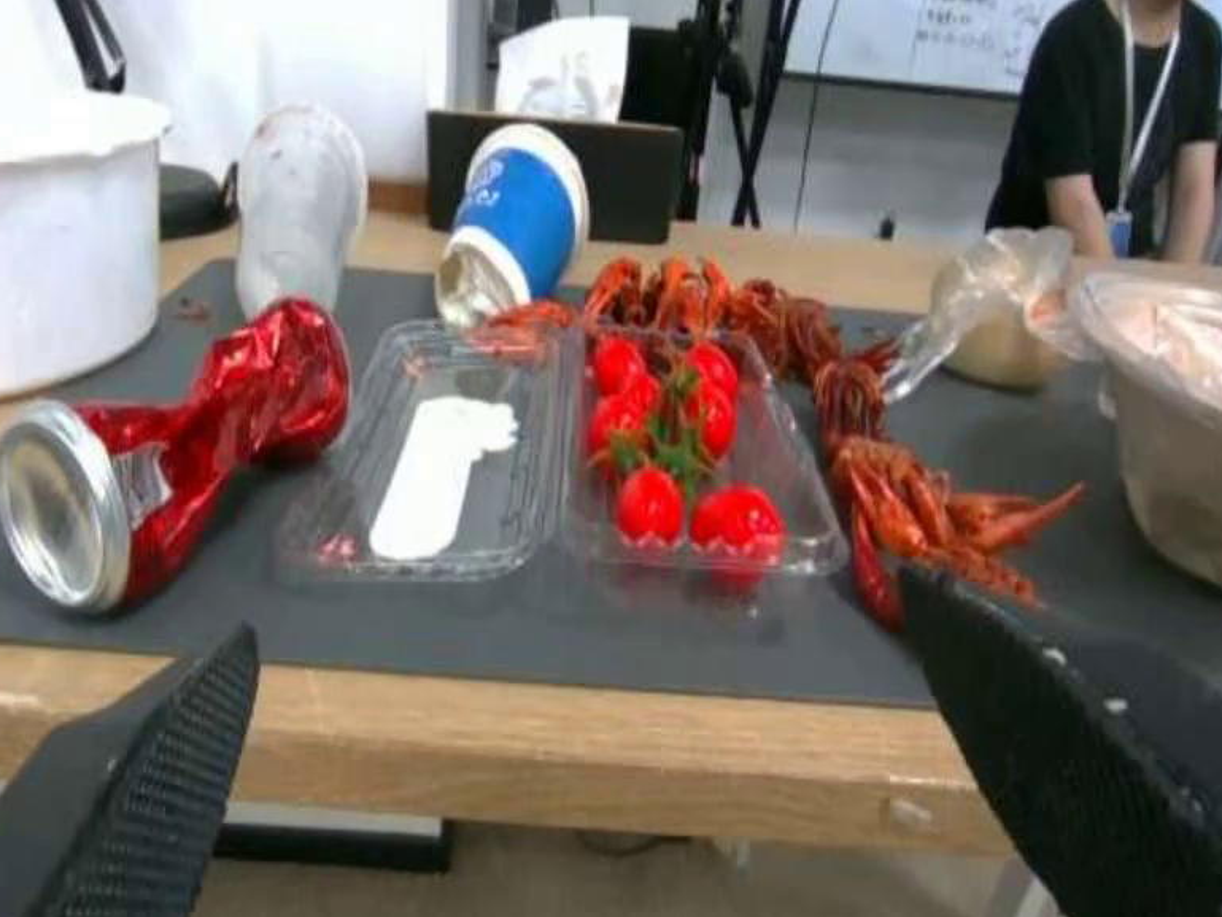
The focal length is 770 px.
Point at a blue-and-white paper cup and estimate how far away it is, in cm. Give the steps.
Pixel: (522, 215)
Edge pixels: (493, 313), (549, 131)
Apparent size = √((549 - 493)² + (313 - 131)²) = 190 px
Actual size ≈ 11.9 cm
Depth = focal length · actual size / apparent size = 770 · 11.9 / 190 = 48.2 cm
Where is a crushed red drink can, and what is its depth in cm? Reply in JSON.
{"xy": [108, 490], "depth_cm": 24.9}
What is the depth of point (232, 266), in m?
0.589
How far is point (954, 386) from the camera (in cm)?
48.0
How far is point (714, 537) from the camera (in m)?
0.287
